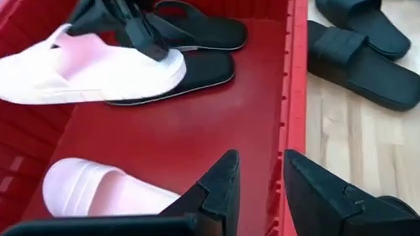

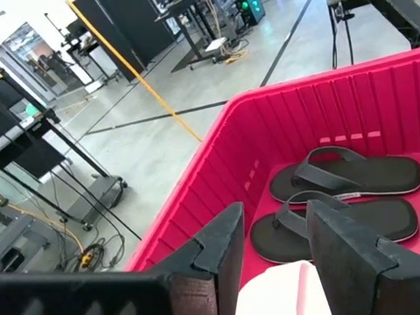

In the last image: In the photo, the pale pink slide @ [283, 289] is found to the right of the gripper.
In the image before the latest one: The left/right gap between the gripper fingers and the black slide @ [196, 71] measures 0.09 meters left.
